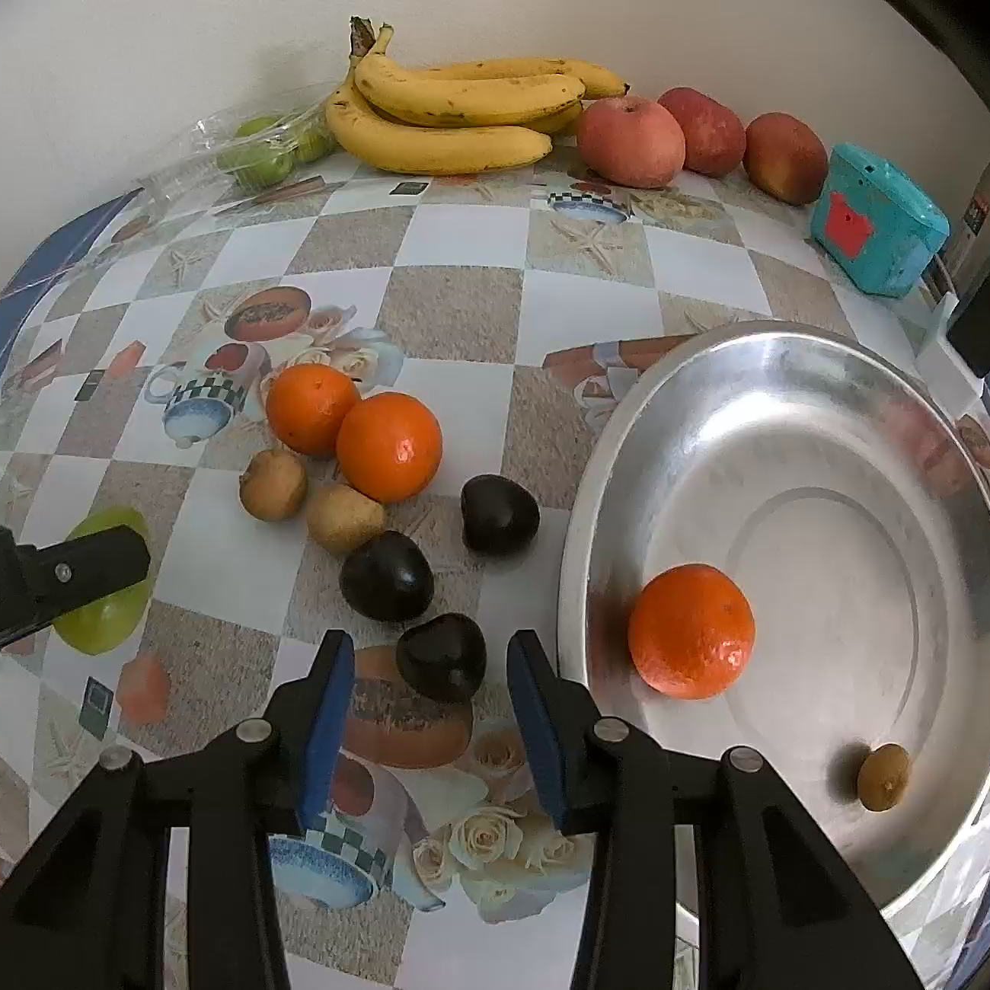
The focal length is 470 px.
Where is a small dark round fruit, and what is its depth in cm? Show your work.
Pixel: (388, 576)
Opposite edges: (349, 605), (425, 558)
Size in pixels = √((425 - 349)² + (605 - 558)²) = 89 px
Real size ≈ 2.7 cm
Distance = focal length · real size / size in pixels = 470 · 2.7 / 89 = 14.3 cm
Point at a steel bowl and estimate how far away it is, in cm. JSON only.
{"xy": [772, 455], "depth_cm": 14.7}
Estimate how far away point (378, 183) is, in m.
0.253
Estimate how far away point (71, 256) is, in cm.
34.7
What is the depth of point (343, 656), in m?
0.109
